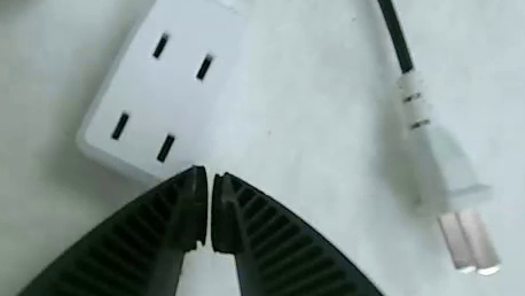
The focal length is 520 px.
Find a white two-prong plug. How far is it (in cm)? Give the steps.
Pixel: (452, 191)
Opposite edges: (404, 112), (498, 270)
Apparent size = √((498 - 404)² + (270 - 112)²) = 184 px
Physical size ≈ 4.4 cm
Depth = focal length · physical size / apparent size = 520 · 4.4 / 184 = 12.4 cm
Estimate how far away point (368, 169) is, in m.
0.15
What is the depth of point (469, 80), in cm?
15.1
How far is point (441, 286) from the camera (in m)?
0.14
